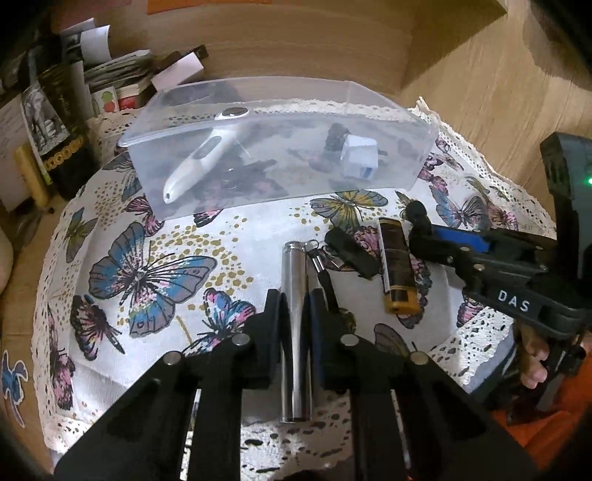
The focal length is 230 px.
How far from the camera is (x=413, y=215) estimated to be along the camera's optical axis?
0.179m

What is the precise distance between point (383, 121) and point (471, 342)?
176 millimetres

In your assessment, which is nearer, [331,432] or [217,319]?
[331,432]

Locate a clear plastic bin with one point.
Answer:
(392, 178)

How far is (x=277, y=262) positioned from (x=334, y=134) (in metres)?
0.096

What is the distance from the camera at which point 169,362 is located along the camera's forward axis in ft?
0.197

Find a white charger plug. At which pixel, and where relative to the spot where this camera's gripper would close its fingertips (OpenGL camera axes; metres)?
(361, 157), offset (0.054, 0.101, -0.041)

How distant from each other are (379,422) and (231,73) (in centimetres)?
43.6

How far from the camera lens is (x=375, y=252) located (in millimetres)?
160

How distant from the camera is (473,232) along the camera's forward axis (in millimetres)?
144

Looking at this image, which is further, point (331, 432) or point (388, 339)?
point (388, 339)

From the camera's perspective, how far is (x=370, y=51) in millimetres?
323

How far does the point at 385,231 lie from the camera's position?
0.163 metres

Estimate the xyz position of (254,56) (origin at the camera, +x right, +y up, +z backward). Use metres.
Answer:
(-0.070, 0.309, -0.287)

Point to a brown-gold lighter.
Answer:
[398,270]

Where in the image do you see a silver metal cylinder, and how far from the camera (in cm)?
(294,333), 10.3 cm

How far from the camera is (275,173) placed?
0.522ft

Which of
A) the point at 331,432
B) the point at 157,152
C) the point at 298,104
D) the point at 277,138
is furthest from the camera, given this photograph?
the point at 298,104

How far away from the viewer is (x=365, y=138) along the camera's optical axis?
0.514 feet

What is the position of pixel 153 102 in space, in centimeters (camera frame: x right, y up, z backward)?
(-13.2, 12.6, -15.2)

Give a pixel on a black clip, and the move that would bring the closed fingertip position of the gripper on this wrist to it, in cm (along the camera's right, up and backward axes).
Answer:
(352, 252), offset (3.9, 2.6, -2.2)

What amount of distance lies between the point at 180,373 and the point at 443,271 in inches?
7.25
